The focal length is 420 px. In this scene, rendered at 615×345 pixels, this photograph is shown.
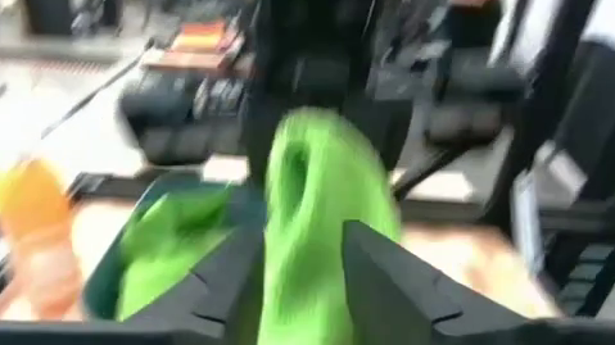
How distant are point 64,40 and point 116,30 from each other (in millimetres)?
707

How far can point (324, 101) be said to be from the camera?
19.2cm

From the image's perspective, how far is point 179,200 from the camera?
0.452m

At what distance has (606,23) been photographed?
287.5 centimetres

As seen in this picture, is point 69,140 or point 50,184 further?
point 69,140

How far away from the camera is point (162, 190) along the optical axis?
539 mm

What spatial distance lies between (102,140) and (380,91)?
3064 millimetres

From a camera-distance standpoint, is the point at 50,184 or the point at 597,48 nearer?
the point at 50,184

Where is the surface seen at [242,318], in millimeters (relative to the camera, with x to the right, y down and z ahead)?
(-10, 23, 65)

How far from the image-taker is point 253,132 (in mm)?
190

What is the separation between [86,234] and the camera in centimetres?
61.7

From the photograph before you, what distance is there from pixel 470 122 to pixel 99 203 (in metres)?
0.646

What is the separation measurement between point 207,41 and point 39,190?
1630mm

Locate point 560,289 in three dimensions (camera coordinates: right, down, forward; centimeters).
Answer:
(45.8, 21.3, 79.8)

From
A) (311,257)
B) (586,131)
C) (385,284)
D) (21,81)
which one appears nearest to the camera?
(385,284)

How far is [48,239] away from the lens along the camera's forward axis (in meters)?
0.439

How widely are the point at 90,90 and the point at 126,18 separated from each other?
7.625 ft

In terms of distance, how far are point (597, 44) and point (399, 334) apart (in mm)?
3457

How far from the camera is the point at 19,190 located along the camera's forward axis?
41.2 cm

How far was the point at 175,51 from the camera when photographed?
1731 mm

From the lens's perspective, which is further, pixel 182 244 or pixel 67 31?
pixel 67 31

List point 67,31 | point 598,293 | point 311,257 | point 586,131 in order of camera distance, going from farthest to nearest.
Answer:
point 67,31
point 586,131
point 598,293
point 311,257

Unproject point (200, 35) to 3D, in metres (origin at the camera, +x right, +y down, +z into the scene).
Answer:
(-0.526, -0.676, 1.999)
